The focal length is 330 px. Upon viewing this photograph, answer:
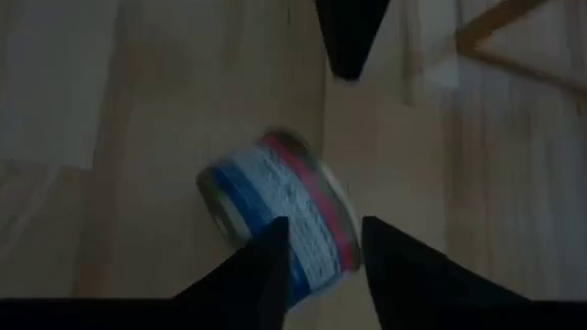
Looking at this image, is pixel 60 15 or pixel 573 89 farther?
pixel 573 89

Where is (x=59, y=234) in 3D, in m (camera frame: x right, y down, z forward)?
(-0.118, 0.035, 0.166)

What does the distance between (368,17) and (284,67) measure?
0.101 m

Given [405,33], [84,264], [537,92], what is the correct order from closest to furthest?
[84,264]
[405,33]
[537,92]

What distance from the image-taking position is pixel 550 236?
315 mm

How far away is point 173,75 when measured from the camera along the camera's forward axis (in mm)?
204

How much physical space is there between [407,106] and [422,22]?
87 millimetres

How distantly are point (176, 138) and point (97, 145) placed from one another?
0.041m

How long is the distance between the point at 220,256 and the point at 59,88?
126mm

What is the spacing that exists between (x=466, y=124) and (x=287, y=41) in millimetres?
177

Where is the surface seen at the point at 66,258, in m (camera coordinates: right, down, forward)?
(-0.114, 0.047, 0.165)

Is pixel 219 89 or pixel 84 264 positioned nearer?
pixel 84 264

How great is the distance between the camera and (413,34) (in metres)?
0.292

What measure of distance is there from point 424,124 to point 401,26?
8.8 cm

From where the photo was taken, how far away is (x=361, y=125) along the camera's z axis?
251mm

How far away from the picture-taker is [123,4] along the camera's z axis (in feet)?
0.656

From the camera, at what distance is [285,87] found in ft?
0.761

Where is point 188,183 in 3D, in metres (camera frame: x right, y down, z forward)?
(-0.061, 0.011, 0.195)

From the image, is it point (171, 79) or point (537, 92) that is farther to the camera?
point (537, 92)

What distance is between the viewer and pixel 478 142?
0.299 metres

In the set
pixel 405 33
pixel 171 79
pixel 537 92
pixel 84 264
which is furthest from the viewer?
pixel 537 92

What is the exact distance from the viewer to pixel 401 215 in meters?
0.250

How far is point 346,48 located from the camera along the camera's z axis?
0.145m
